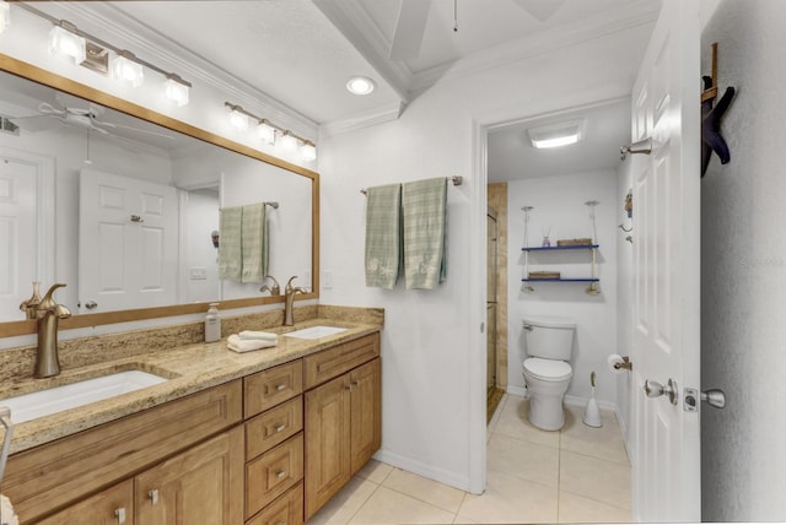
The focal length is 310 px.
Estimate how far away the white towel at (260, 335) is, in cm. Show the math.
Edge pixels: (238, 334), (278, 336)
Actual size ~ 16.8 cm
Size in the image = sqrt((278 - 238)**2 + (336 - 334)**2) = 40 px
Distance from the camera = focal length * actual size / size in the image = 310 * 16.8 / 40 = 130.2 cm
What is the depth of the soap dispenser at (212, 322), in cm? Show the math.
Edge pixels: (213, 302), (212, 342)
Actual size ~ 17.9 cm
Size in the image = sqrt((213 - 212)**2 + (342 - 302)**2) = 40 px
Distance from the camera = focal length * actual size / size in the image = 310 * 17.9 / 40 = 138.7 cm
